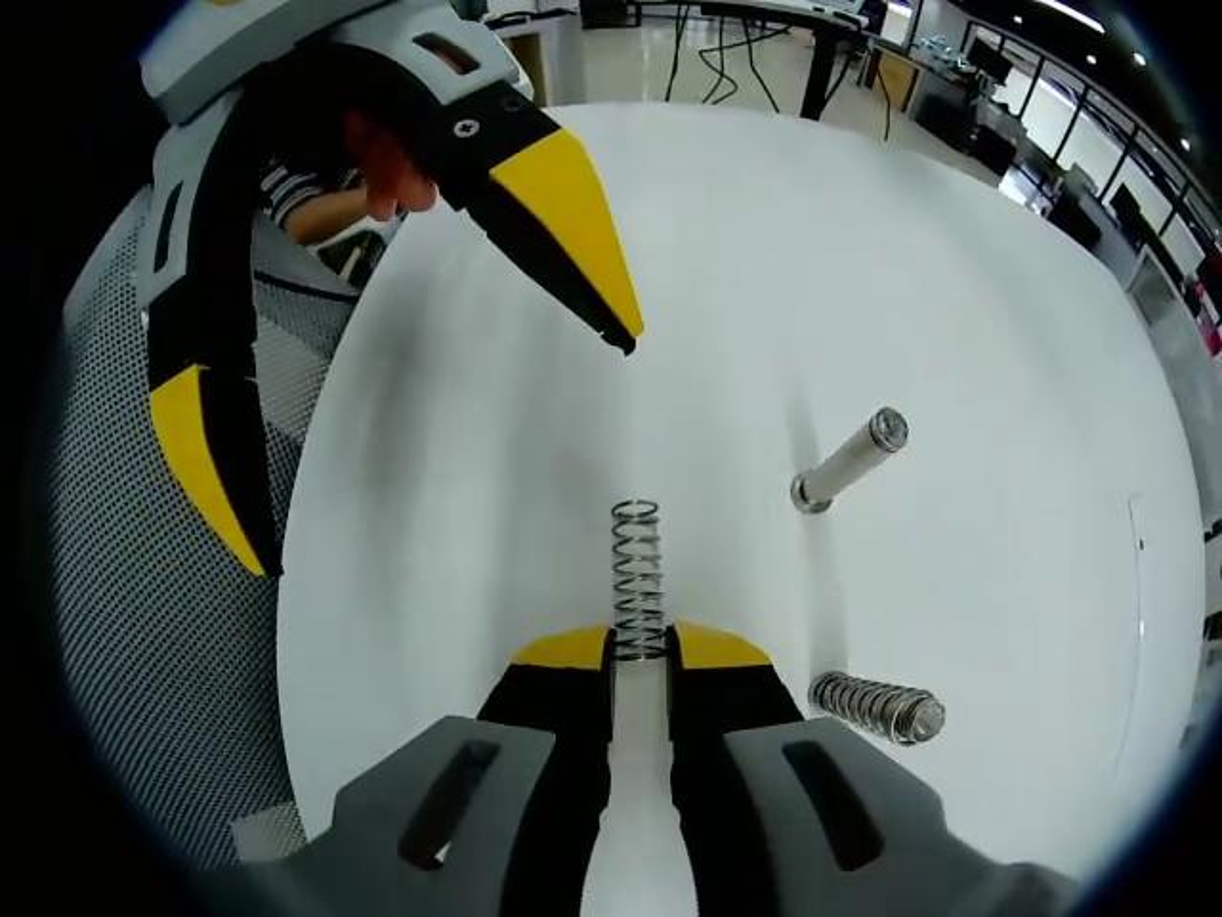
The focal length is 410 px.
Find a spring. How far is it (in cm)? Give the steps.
Location: (636, 562)
Opposite edges: (614, 581), (661, 580)
Apparent size = sqrt((661 - 614)^2 + (581 - 580)^2) = 47 px
Real size: about 1.6 cm
Distance from the camera = focal length * real size / apparent size = 410 * 1.6 / 47 = 14.0 cm
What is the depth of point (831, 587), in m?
0.12
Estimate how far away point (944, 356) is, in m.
0.17
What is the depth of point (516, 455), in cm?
14.8
